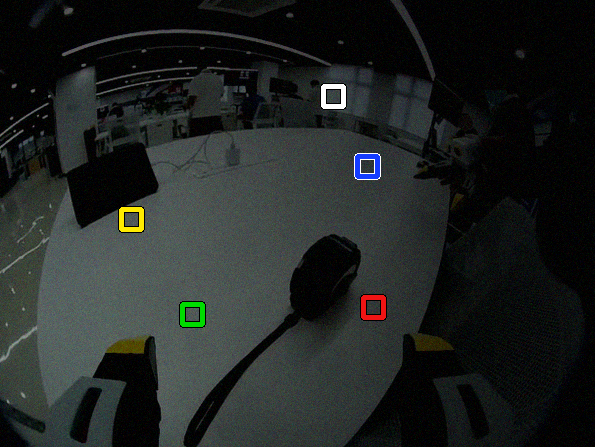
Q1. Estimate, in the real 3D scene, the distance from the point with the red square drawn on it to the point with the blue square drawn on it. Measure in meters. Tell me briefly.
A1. My estimate is 0.600 metres.

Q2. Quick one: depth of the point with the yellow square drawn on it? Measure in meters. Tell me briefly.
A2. It's 0.314 metres away.

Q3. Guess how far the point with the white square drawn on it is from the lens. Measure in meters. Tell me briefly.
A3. Depth: 5.191 metres.

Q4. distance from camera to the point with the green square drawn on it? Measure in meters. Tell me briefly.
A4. About 0.198 metres.

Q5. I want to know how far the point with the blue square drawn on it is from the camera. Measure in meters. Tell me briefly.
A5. Its depth is about 0.719 metres.

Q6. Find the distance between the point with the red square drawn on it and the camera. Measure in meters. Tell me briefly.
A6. The depth is 0.236 metres.

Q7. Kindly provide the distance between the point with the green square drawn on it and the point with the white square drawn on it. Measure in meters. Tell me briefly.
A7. 6.393 metres

